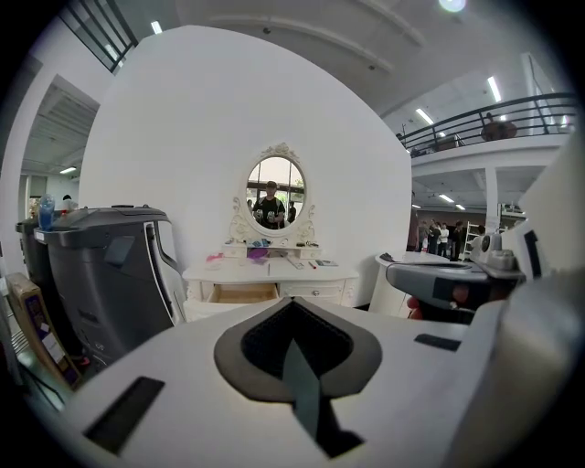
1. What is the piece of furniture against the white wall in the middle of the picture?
It is a white dressing table.
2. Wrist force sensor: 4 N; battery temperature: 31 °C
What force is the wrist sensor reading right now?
The wrist force sensor reads 4 N.
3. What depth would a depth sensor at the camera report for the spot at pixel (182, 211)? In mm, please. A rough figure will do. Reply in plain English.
Estimated at 841 mm.
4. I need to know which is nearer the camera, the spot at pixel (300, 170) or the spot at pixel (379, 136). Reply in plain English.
It's the spot at pixel (300, 170).
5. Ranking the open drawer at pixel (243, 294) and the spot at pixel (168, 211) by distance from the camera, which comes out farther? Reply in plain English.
The spot at pixel (168, 211) is deeper.
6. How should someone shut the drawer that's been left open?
Push its front in gently.
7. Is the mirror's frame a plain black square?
No, it is a pale, ornate oval frame.
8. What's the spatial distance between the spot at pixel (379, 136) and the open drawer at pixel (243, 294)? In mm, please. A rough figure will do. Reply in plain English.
Approximately 1982 mm.
